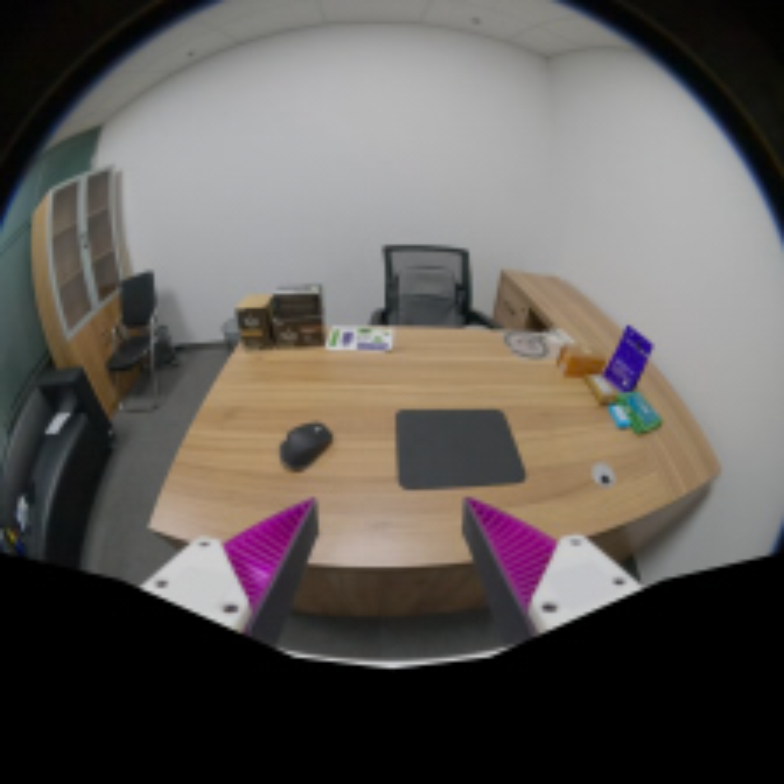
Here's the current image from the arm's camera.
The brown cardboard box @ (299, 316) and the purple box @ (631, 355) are 1014 millimetres apart.
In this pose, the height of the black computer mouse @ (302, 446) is 45 millimetres.
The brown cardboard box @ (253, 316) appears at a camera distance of 785 millimetres.
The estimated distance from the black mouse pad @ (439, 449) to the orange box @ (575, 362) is 531 millimetres.
